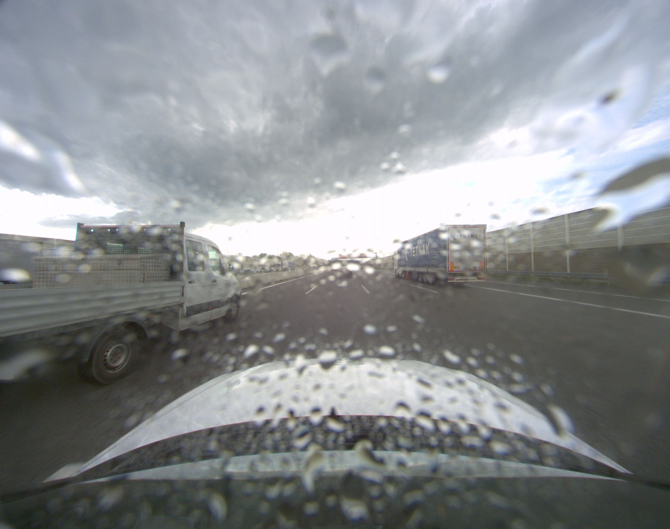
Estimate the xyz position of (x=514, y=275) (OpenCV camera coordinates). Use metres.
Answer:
(19.06, 1.34, 27.33)

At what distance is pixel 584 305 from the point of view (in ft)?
28.4

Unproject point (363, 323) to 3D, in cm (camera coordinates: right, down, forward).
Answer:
(62, 155, 657)

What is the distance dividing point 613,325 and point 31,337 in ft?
33.7

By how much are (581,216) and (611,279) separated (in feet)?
17.7

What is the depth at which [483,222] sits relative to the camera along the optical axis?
48.5 feet

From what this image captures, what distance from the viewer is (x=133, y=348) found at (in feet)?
12.2

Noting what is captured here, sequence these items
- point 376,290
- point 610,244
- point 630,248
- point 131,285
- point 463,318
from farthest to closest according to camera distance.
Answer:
point 610,244 > point 630,248 > point 376,290 > point 463,318 > point 131,285

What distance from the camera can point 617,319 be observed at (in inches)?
260

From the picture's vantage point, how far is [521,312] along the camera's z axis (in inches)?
300

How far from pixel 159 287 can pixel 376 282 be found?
61.7 ft

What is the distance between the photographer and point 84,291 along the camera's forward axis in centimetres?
296

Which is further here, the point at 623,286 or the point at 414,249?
the point at 414,249

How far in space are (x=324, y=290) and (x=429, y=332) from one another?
10.2m

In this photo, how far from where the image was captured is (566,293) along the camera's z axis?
12.2 m

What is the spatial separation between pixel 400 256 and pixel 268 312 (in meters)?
22.5

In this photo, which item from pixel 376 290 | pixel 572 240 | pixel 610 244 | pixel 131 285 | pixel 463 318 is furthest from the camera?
pixel 572 240

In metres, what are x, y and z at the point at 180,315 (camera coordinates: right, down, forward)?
(-3.00, 0.97, 4.72)

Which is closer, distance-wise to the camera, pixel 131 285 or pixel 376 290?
pixel 131 285

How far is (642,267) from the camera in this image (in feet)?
52.8

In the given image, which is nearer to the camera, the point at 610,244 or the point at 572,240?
the point at 610,244

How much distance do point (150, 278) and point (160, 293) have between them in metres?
0.35

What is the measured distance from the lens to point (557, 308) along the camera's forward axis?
8.41m
